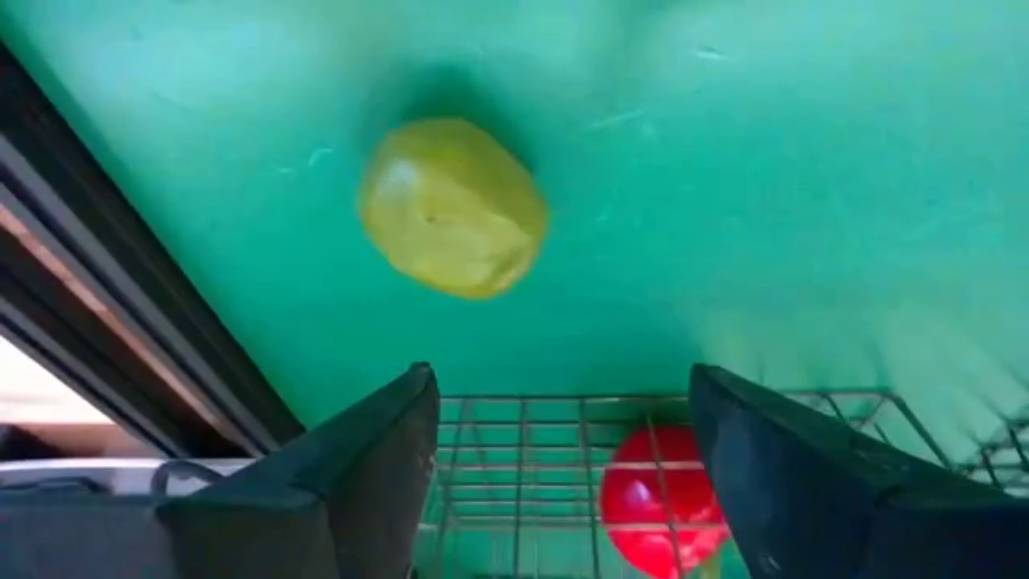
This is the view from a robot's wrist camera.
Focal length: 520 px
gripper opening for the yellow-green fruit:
51 mm.
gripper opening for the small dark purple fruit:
Small dark purple fruit not visible.
